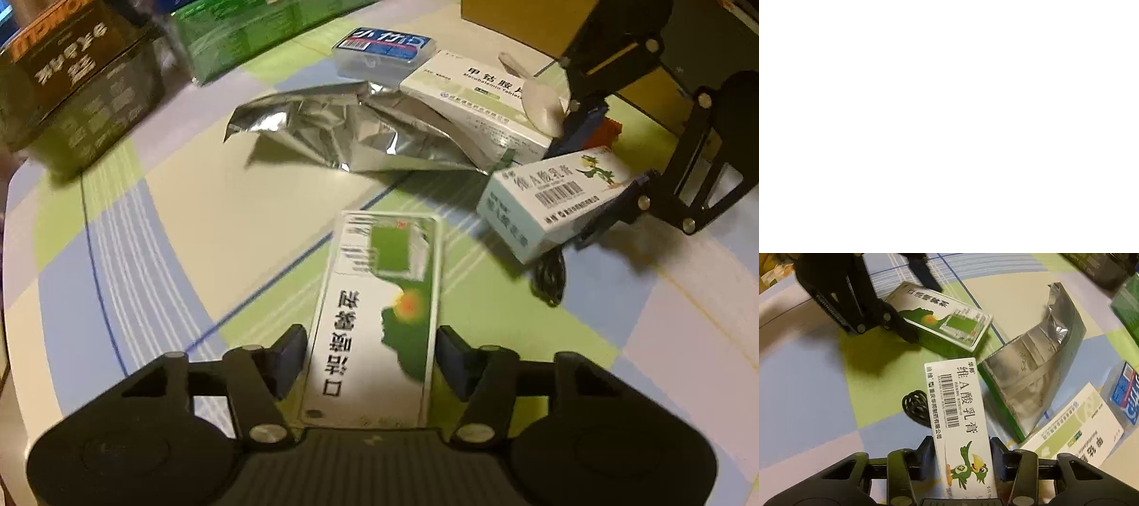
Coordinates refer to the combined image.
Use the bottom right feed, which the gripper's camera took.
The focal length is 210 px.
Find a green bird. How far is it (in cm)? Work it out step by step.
Pixel: (963, 469)
Endpoints: (946, 480), (982, 459)
Size in the image = sqrt((982 - 946)^2 + (480 - 459)^2) = 42 px
Physical size: about 2.5 cm
Distance = focal length * physical size / size in the image = 210 * 2.5 / 42 = 12.5 cm
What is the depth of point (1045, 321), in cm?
16.5
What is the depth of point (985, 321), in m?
0.201
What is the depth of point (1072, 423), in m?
0.171
